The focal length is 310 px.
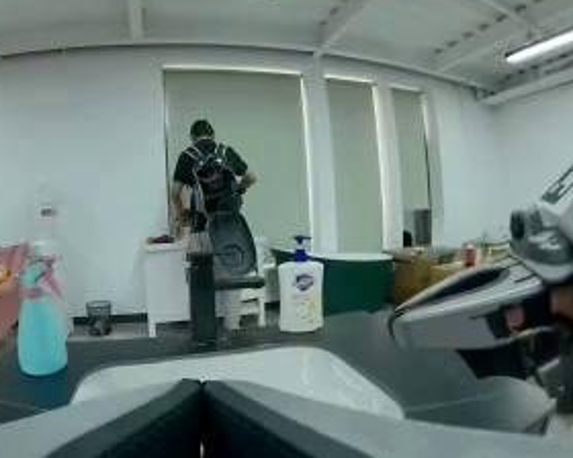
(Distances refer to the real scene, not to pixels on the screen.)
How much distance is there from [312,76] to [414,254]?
221.8 cm

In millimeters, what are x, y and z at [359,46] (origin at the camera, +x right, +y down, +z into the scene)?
(912, -2073, 3350)

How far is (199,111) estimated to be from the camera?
2930 millimetres

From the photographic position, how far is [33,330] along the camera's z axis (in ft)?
1.20

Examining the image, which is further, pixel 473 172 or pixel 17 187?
pixel 473 172

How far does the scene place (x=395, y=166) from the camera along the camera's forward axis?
12.671ft

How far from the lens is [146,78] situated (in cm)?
262.8

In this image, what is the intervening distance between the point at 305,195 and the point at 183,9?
2.26 metres

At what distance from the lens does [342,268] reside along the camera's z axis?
289.3 cm

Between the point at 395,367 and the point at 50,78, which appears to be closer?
the point at 395,367

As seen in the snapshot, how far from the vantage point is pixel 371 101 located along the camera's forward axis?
381.8 cm

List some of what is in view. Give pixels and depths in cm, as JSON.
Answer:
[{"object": "spray bottle", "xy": [43, 322], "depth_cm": 38.0}]

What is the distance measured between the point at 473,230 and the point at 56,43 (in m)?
5.62

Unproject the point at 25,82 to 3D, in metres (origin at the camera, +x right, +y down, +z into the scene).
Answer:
(-2.398, -1.465, 2.098)

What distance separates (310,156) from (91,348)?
10.463ft

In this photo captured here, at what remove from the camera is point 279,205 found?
10.891 ft

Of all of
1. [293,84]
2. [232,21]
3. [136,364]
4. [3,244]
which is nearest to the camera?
[136,364]

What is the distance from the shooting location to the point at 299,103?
3.42 metres
